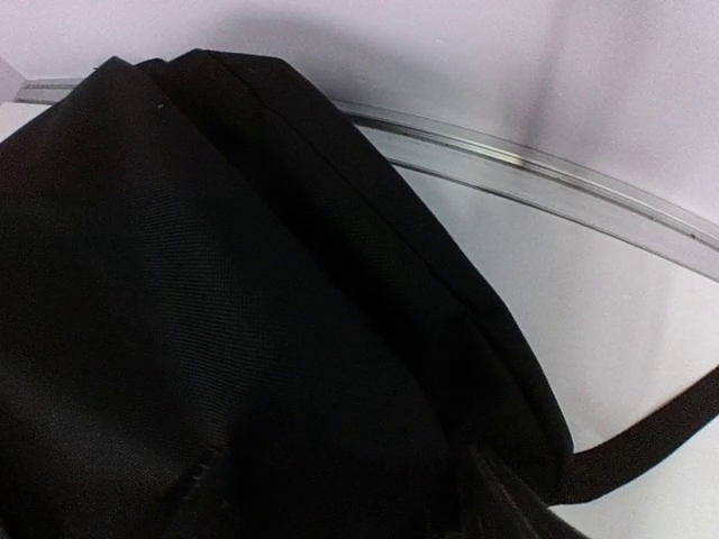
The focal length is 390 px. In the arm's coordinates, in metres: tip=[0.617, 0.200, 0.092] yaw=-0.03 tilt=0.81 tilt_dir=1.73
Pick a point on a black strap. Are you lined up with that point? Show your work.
Black strap: pixel (651, 431)
Where the gripper would land if lowered vertically: (359, 463)
Error right in the image: about 0.136 m
Error up in the image: about -0.013 m, after correcting for the viewing angle (in raw pixels, the point is above the landing spot)
Image right, in the arm's axes = (cos(yaw), sin(yaw)) = (cos(-0.03), sin(-0.03)) = (1.000, -0.030)
Image up, in the arm's axes = (-sin(yaw), cos(yaw)) = (0.030, 1.000)
Move = error right * image right + error up * image up = 0.136 * (1.000, -0.030) + (-0.013) * (0.030, 1.000) = (0.136, -0.017) m
Target = tip + move = (0.617, 0.200) + (0.136, -0.017) = (0.753, 0.183) m
Length of the move = sqrt(0.136^2 + (-0.017)^2) = 0.137 m
Lined up (within 0.02 m)? 0.137 >= 0.02, so no
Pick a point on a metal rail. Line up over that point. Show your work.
Metal rail: pixel (539, 172)
Where the gripper would land if lowered vertically: (359, 463)
Error right in the image: about 0.096 m
Error up in the image: about 0.141 m
Image right, in the arm's axes = (cos(yaw), sin(yaw)) = (cos(-0.03), sin(-0.03)) = (1.000, -0.030)
Image up, in the arm's axes = (-sin(yaw), cos(yaw)) = (0.030, 1.000)
Move = error right * image right + error up * image up = 0.096 * (1.000, -0.030) + 0.141 * (0.030, 1.000) = (0.100, 0.138) m
Target = tip + move = (0.617, 0.200) + (0.100, 0.138) = (0.717, 0.338) m
Length of the move = sqrt(0.100^2 + 0.138^2) = 0.170 m
Lined up before moving (within 0.02 m)? 0.170 >= 0.02, so no
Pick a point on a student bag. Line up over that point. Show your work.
Student bag: pixel (202, 314)
Where the gripper would land if lowered vertically: (359, 463)
Error right in the image: about -0.043 m
Error up in the image: about 0.040 m
Image right, in the arm's axes = (cos(yaw), sin(yaw)) = (cos(-0.03), sin(-0.03)) = (1.000, -0.030)
Image up, in the arm's axes = (-sin(yaw), cos(yaw)) = (0.030, 1.000)
Move = error right * image right + error up * image up = -0.043 * (1.000, -0.030) + 0.040 * (0.030, 1.000) = (-0.042, 0.041) m
Target = tip + move = (0.617, 0.200) + (-0.042, 0.041) = (0.575, 0.241) m
Length of the move = sqrt((-0.042)^2 + 0.041^2) = 0.059 m
Lined up before moving (within 0.02 m)? 0.059 >= 0.02, so no
